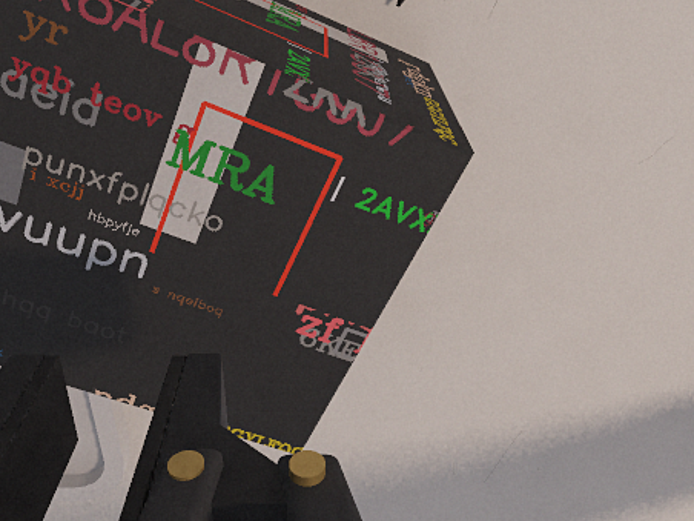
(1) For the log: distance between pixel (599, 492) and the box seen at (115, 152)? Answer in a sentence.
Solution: From pixel (599, 492) to the box seen at (115, 152) it is 25.3 centimeters.
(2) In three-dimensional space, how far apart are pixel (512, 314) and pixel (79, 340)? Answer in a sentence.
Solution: The vector from pixel (512, 314) to pixel (79, 340) has a length of 14.9 centimeters.
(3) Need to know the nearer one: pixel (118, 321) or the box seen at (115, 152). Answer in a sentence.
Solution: Comparing pixel (118, 321) with the box seen at (115, 152), the nearer to the camera is the box seen at (115, 152).
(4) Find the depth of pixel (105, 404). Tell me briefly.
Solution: Pixel (105, 404) appears at a camera distance of 24.9 centimeters.
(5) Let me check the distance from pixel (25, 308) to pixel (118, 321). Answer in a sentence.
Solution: The segment joining pixel (25, 308) and pixel (118, 321) has a length of 2.1 centimeters.
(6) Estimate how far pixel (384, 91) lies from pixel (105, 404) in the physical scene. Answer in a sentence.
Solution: Measured in 3D, the distance from pixel (105, 404) to pixel (384, 91) is 16.6 centimeters.
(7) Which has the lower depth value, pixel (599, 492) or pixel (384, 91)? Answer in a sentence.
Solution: Between pixel (599, 492) and pixel (384, 91), the lens is nearest to pixel (384, 91).
